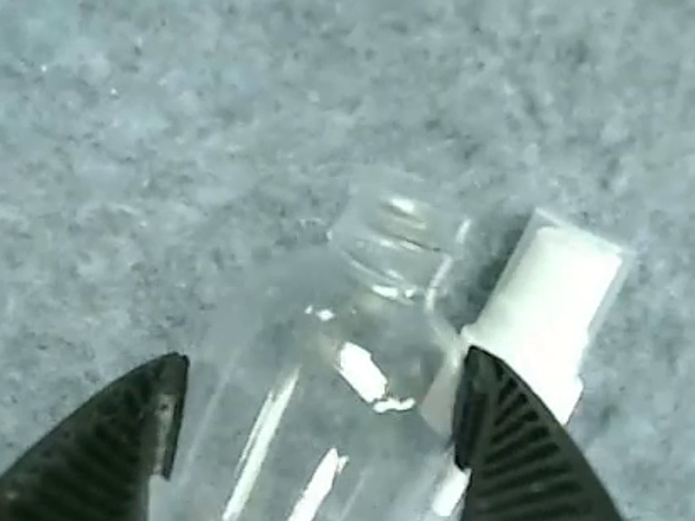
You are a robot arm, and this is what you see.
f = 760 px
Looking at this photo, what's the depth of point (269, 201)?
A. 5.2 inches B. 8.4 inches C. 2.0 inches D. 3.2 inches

A

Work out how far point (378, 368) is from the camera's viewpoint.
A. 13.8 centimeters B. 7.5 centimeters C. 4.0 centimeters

A

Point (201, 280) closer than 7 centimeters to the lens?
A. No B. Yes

A

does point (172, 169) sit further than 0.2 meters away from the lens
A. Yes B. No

B

